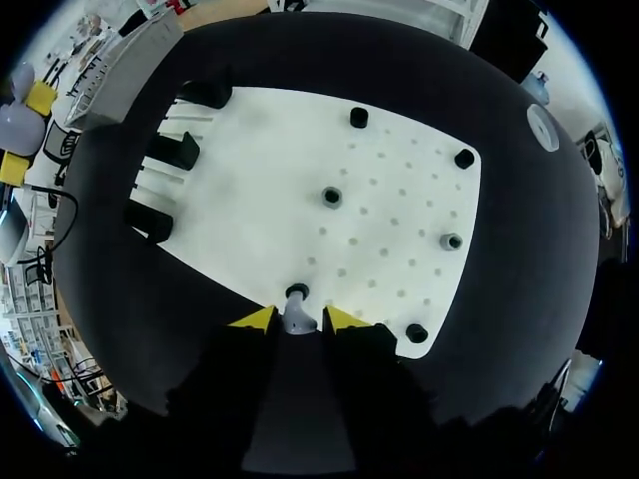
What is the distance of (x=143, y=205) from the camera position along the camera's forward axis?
134 millimetres

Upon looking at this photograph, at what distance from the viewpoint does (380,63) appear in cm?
13.9

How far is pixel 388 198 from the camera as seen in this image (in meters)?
0.12

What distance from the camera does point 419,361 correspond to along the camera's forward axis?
115 millimetres

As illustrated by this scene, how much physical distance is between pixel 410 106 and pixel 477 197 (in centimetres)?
8.7

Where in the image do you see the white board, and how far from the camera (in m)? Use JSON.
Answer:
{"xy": [271, 191], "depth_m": 0.136}

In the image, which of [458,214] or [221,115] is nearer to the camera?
[458,214]

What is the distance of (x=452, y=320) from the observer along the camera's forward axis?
0.11 meters

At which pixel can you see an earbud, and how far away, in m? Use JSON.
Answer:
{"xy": [298, 317], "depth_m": 0.093}

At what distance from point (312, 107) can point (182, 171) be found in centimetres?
11.7

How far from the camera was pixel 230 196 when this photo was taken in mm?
141

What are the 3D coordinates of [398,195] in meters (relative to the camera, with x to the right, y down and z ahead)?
(0.058, -0.024, 0.123)

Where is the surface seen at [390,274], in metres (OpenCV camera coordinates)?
(0.051, 0.026, 0.120)

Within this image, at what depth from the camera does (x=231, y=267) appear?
137mm

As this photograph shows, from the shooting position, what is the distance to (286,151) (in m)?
0.14

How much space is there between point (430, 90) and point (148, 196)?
0.28m

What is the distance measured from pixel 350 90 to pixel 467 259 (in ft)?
0.52

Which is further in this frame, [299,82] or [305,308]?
[299,82]
